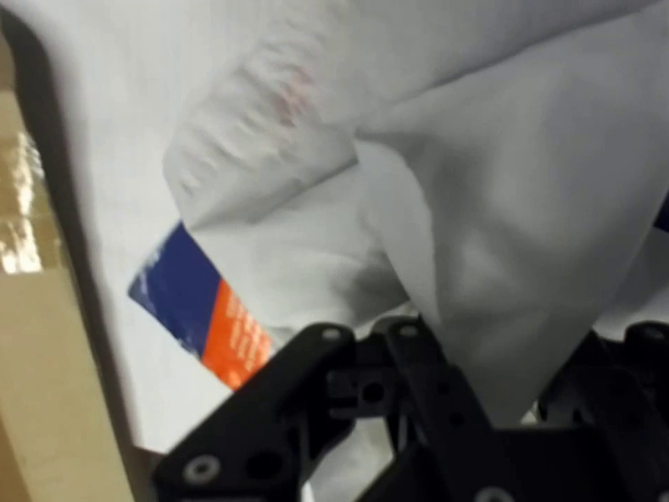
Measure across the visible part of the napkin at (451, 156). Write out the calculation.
Actual size: about 13.2 cm
Endpoints: (218, 73), (649, 228)
Size in the image = sqrt((649 - 218)^2 + (228 - 73)^2) = 458 px
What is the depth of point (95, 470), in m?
0.214
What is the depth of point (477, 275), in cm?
13.1
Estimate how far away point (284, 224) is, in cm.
15.9
